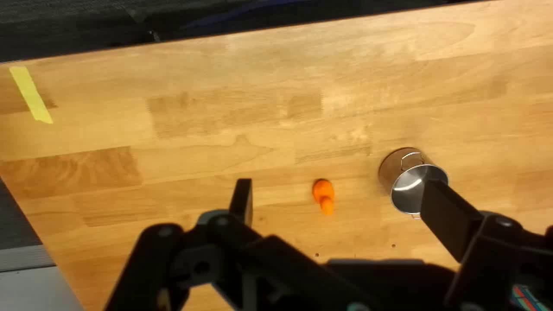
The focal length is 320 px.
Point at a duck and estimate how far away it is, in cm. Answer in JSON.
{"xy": [323, 194], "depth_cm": 55.5}
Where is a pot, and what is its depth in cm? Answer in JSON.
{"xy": [395, 168], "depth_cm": 53.1}
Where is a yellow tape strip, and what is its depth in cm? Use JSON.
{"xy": [31, 95], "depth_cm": 47.3}
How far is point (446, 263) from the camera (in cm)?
69.4
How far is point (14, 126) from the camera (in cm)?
49.5
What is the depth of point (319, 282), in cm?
7.7
